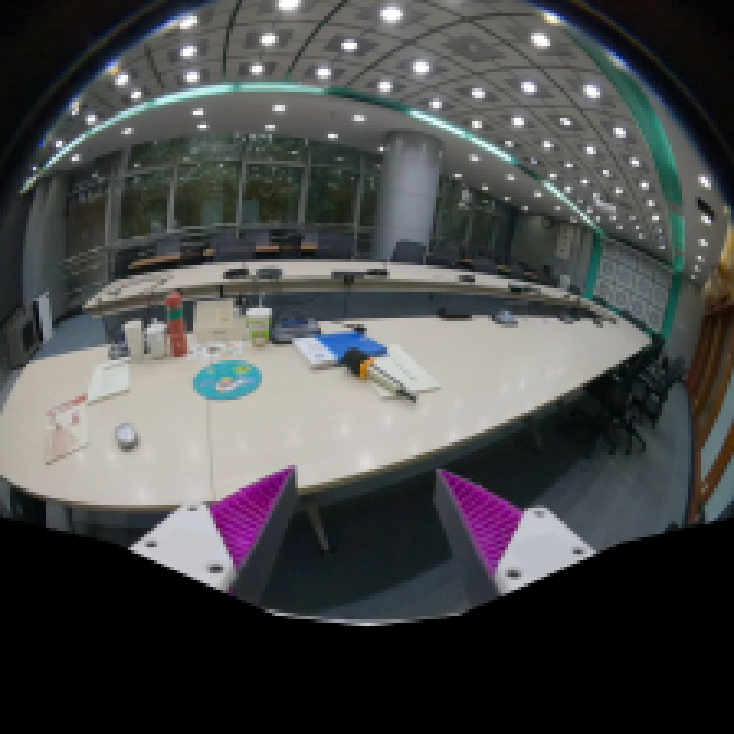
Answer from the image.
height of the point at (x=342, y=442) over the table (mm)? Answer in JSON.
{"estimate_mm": 0}
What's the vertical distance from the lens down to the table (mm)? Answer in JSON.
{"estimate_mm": 464}
